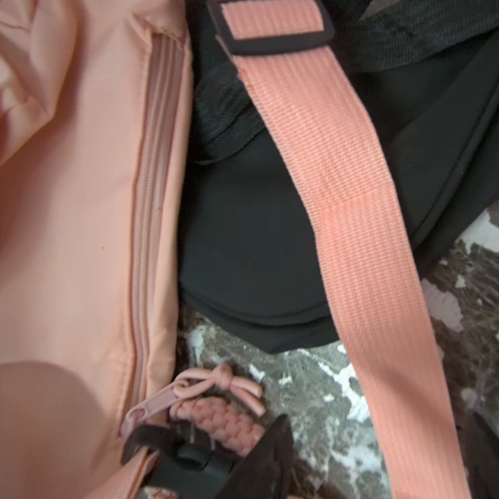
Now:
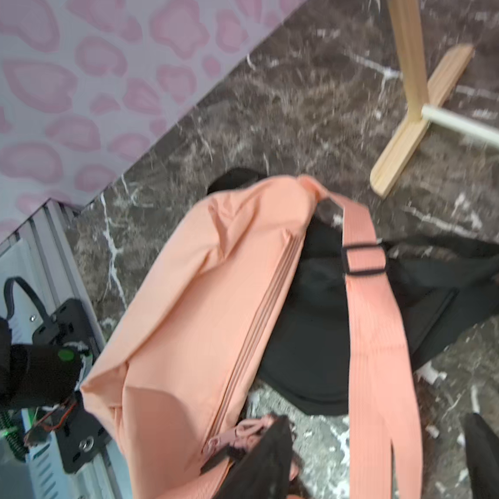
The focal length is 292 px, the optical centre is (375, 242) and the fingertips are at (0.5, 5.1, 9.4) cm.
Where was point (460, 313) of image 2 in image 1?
out of view
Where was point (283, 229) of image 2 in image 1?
[130, 17]
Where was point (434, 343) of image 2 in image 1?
[491, 172]
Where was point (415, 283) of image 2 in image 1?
[415, 56]
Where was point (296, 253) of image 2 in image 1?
[181, 66]
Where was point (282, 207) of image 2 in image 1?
out of view
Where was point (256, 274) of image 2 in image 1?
[115, 123]
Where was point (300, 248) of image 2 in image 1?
[186, 56]
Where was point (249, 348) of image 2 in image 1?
[144, 255]
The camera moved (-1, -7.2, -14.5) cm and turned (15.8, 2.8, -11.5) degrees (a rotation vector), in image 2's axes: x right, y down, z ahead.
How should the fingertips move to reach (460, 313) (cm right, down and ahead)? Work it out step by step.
Match in image 1: out of view, so can't triangulate
Estimated depth ≈ 26.6 cm
Right of the camera ≈ 7.8 cm
Down from the camera ≈ 6.1 cm
Offset = (right, down, depth) - fingertips = (7.8, 6.1, 26.6) - (0.5, 5.1, 9.4) = (7.3, 1.0, 17.2) cm
Between the fingers? no
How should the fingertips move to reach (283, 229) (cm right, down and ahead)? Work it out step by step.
Match in image 1: (130, 17)
Lens distortion: small
With the camera's turn undone = (130, 17) rotated by (-15.8, -2.8, 11.5) degrees = (186, 83)
Parallax in y = 83 - 229 = -146 px
Pixels from centre = 83 - 242 = -159 px
Depth = (focal length * move down - pixels from centre * move ahead) / parallax = (292 * (-7.2) - (-159) * (-14.5)) / (-146) = (-2102.4 - 2305.5) / (-146) = -4407.9 / (-146) = 30.2 cm
Right of the camera ≈ -9.4 cm
Down from the camera ≈ -1.2 cm
Offset = (right, down, depth) - fingertips = (-9.4, -1.2, 30.2) - (0.5, 5.1, 9.4) = (-9.9, -6.3, 20.8) cm
Between the fingers? no
